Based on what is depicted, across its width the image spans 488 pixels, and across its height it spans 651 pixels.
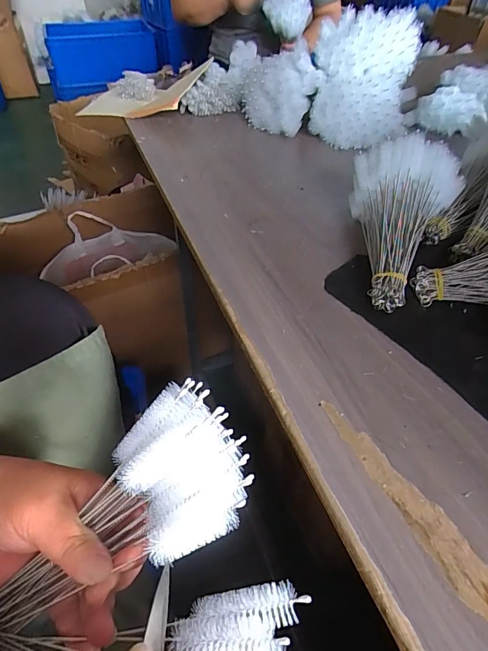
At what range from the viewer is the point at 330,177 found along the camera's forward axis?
60.7 centimetres

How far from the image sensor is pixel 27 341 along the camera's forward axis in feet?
1.234

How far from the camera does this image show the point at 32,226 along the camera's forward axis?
92.7 cm

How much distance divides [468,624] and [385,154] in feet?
1.391

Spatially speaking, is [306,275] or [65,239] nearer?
[306,275]

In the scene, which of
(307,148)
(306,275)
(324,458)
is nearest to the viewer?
(324,458)

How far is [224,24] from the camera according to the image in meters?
1.304

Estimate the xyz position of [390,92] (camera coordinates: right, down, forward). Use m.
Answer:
(0.240, -0.380, 0.647)

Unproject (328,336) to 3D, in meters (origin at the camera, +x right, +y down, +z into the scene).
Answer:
(0.080, 0.010, 0.372)

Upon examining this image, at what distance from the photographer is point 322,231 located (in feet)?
1.646

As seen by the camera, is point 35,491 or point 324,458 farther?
point 324,458

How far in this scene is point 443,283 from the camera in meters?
0.391

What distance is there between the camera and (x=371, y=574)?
9.32 inches

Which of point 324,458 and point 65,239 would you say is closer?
point 324,458

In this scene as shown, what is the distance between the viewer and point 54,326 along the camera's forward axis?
38.7 cm

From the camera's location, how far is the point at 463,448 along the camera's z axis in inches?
11.51

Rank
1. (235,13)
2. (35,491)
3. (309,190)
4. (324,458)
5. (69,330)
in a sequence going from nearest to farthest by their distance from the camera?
(35,491) < (324,458) < (69,330) < (309,190) < (235,13)

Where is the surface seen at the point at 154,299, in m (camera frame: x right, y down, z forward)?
(-0.204, -0.059, 0.900)

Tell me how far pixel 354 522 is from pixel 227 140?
0.667 metres

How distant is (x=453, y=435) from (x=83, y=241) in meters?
0.955

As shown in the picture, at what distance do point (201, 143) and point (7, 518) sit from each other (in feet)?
2.216

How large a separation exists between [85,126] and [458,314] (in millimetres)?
1422

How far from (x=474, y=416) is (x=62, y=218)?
0.953 m
